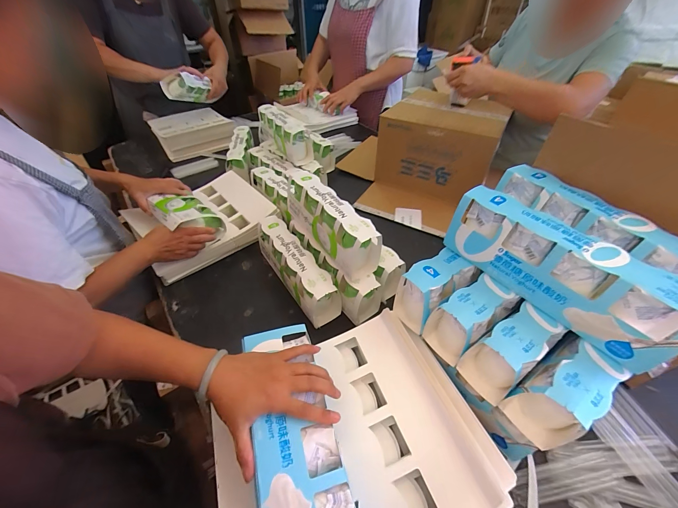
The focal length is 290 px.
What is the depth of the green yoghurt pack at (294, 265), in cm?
64.7
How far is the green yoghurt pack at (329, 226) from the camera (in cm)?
60.7
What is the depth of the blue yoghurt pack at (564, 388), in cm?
35.5
